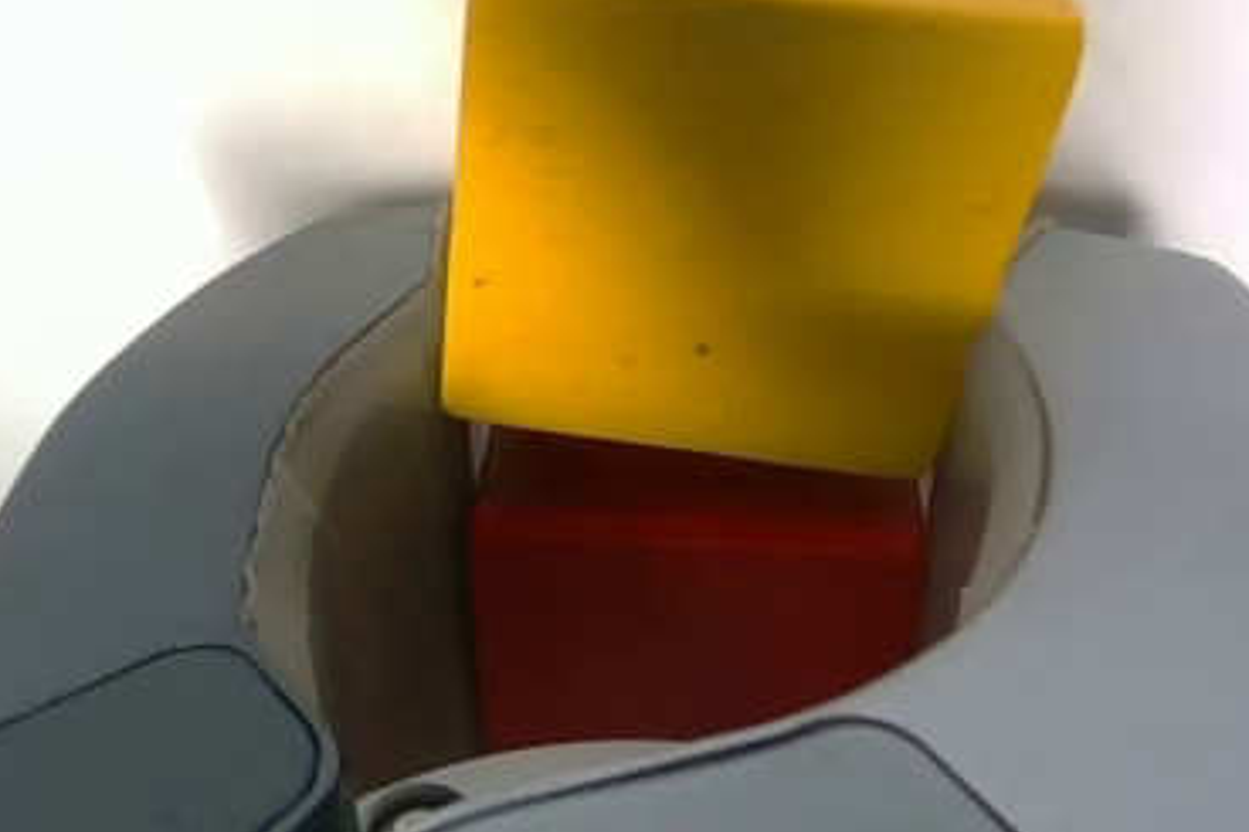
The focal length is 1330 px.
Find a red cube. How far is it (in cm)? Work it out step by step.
Pixel: (666, 595)
Edges: (473, 589), (921, 589)
Size in pixels = 921 − 473 = 448 px
True size ≈ 3.7 cm
Depth = focal length × true size ÷ size in pixels = 1330 × 3.7 ÷ 448 = 11.0 cm
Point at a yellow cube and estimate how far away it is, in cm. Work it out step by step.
Pixel: (772, 62)
Edges: (461, 102), (1040, 179)
Size in pixels = √((1040 − 461)² + (179 − 102)²) = 584 px
True size ≈ 4.0 cm
Depth = focal length × true size ÷ size in pixels = 1330 × 4.0 ÷ 584 = 9.1 cm
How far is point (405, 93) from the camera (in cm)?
13.7
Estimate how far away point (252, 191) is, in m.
0.146
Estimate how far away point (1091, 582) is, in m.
0.069
